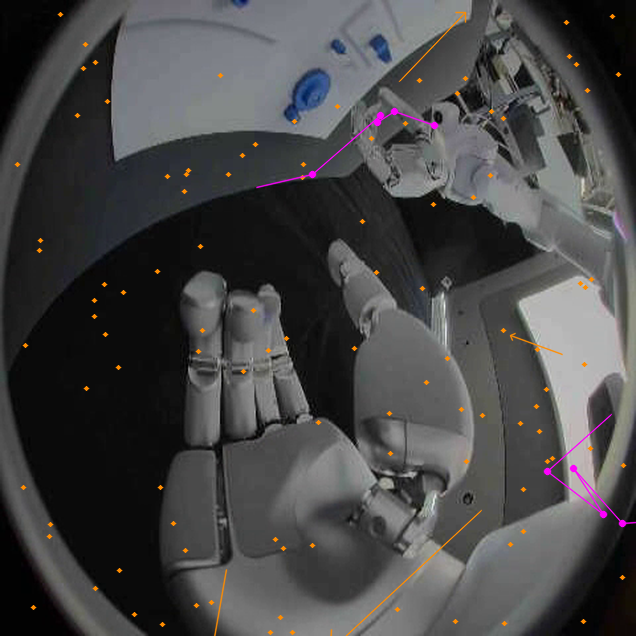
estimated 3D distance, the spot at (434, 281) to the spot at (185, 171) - 12 feet
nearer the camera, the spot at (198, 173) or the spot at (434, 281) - the spot at (198, 173)
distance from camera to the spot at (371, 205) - 5 feet
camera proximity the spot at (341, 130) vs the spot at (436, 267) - the spot at (341, 130)
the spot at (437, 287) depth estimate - 9 feet
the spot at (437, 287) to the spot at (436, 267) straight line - 1 foot
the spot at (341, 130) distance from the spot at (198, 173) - 1 foot
